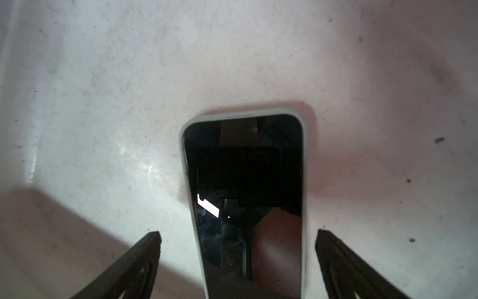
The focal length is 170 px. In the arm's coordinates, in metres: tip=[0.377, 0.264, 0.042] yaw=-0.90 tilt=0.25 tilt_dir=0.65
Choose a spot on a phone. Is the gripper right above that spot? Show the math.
Phone: at (243, 152)
Going straight down, the gripper lands at: (237, 219)
Gap right in the picture ≈ 0.004 m
Gap up in the picture ≈ 0.045 m
Picture right, in the arm's axes = (cos(yaw), sin(yaw)) = (cos(-0.90), sin(-0.90)) = (0.622, -0.783)
Picture up, in the arm's axes = (-sin(yaw), cos(yaw)) = (0.783, 0.622)
Move = gap right * picture right + gap up * picture up = 0.004 * (0.622, -0.783) + 0.045 * (0.783, 0.622) = (0.038, 0.025) m
Target = tip + move = (0.377, 0.264) + (0.038, 0.025) = (0.415, 0.289) m
Length of the move = sqrt(0.038^2 + 0.025^2) = 0.045 m
Lined up (within 0.02 m)? 0.045 >= 0.02, so no
